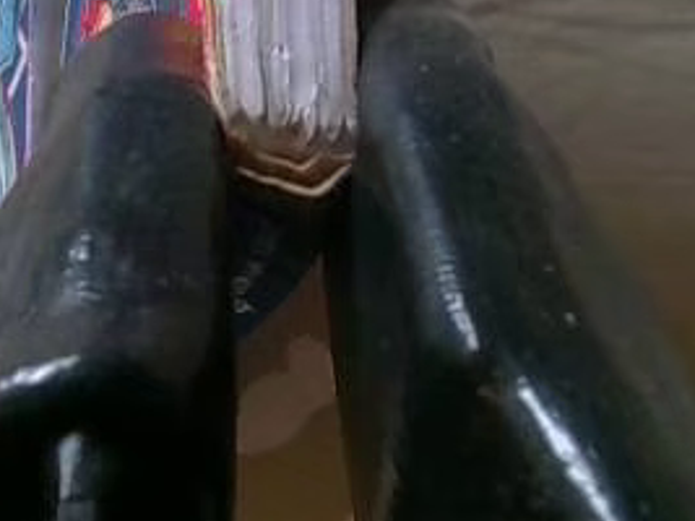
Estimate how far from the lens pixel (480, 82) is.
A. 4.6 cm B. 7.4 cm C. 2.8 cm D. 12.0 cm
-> B
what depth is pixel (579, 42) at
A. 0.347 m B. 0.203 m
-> B
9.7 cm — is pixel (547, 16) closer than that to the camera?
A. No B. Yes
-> A
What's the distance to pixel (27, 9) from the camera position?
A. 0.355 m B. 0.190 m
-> B
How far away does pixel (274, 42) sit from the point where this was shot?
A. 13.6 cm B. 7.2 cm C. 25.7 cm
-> B
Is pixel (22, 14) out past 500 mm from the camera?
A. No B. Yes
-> A
